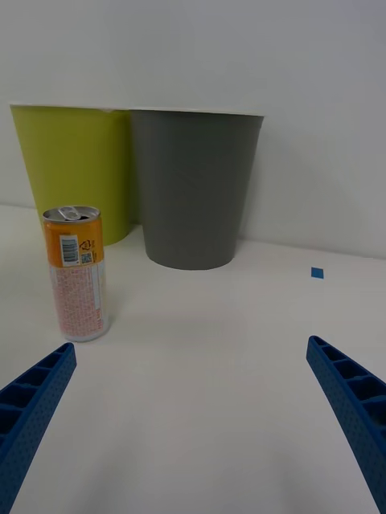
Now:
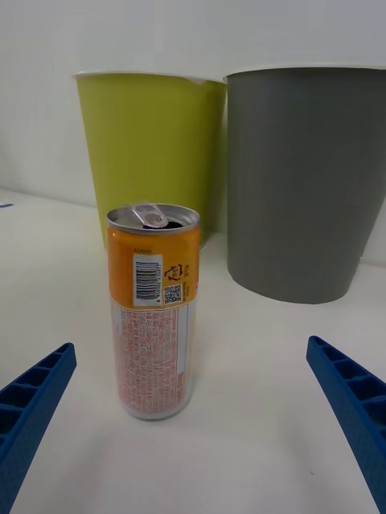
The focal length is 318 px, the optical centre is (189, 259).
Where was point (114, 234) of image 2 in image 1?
[48, 225]
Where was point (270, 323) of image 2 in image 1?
[170, 284]
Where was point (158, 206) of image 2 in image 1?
[75, 207]
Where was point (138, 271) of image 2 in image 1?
[64, 245]
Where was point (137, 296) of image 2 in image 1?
[65, 260]
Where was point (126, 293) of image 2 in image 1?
[58, 259]
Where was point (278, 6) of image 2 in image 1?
[169, 49]
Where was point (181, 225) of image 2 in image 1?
[88, 217]
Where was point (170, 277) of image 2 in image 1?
[83, 248]
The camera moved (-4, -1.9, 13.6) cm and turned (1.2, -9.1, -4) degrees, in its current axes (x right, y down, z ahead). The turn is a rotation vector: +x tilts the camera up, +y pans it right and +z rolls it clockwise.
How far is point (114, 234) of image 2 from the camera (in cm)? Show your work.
Match in image 1: (48, 225)
Lens distortion: small
Without the rotation = (48, 225) rotated by (-1.2, 9.1, 4) degrees = (107, 226)
Parallax in y = 226 − 234 = -8 px, too small to triangulate
Estimated depth ≈ 15.6 cm
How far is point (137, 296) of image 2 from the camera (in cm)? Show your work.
Match in image 1: (65, 260)
Lens distortion: small
Without the rotation = (65, 260) rotated by (-1.2, 9.1, 4) degrees = (120, 260)
Parallax in y = 260 − 296 = -36 px
Pixels from centre = 260 − 259 = 1 px
Depth = (focal length × move down − pixels from centre × move ahead) / parallax = (318 × (-1.9) − 1 × 13.6) / (-36) = (-604.2 − 13.6) / (-36) = -617.8 / (-36) = 17.2 cm
